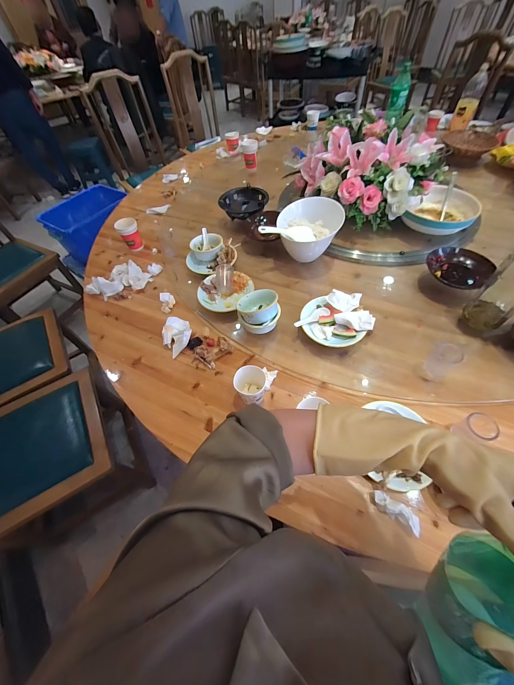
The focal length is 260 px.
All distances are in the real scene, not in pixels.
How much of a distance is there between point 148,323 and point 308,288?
0.515 metres

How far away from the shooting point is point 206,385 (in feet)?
2.156

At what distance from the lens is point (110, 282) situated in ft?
2.803

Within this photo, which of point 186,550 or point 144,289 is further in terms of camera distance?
point 144,289

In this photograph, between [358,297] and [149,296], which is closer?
[358,297]

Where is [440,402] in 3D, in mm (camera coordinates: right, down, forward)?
(413, 135, 587)

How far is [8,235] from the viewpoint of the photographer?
1649mm

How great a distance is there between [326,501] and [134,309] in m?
0.749

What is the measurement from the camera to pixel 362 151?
87.2 cm

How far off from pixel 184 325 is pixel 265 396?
0.311 metres

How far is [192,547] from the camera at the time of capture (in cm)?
17.0

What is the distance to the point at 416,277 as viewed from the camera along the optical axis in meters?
0.835

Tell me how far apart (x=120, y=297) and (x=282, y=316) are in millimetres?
540

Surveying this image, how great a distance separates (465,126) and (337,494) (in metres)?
1.920

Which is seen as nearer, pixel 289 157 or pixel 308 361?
pixel 308 361

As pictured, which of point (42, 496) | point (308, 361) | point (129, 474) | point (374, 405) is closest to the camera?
point (374, 405)

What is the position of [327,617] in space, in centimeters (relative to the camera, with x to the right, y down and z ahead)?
(5.5, 21.3, 20.1)

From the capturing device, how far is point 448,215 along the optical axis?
95.0 centimetres

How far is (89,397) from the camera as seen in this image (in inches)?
39.65

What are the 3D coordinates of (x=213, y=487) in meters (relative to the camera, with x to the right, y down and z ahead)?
(-0.035, 0.118, 0.212)

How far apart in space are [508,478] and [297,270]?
0.771 meters

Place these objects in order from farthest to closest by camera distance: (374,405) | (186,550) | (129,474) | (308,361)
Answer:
(129,474), (308,361), (374,405), (186,550)

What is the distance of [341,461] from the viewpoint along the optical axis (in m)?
0.265
